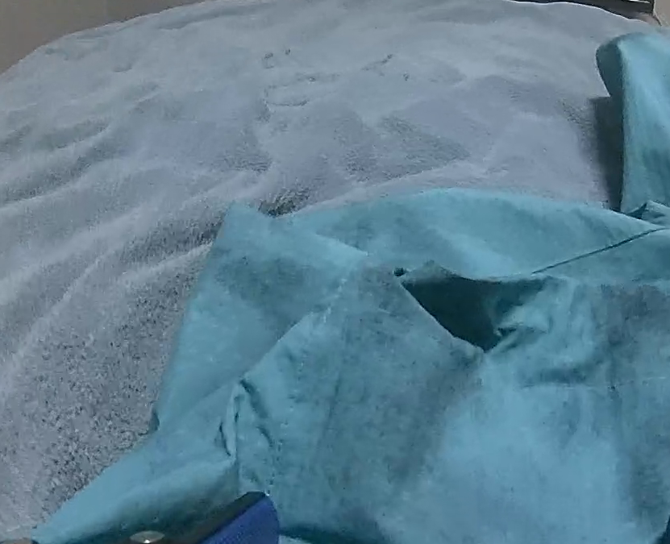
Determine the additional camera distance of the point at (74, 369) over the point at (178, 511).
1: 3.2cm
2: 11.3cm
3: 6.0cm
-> 3
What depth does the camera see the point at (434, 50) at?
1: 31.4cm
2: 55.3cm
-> 2
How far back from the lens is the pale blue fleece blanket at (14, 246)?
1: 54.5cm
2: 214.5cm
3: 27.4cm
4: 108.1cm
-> 3
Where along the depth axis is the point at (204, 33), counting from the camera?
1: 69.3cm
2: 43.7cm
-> 1
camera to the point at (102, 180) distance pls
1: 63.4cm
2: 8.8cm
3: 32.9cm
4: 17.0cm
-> 3
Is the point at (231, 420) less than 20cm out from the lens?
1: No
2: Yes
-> 2
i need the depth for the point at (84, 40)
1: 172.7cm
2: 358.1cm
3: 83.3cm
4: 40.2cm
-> 3
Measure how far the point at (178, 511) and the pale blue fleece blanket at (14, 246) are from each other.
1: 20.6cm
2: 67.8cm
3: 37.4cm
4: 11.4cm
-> 1
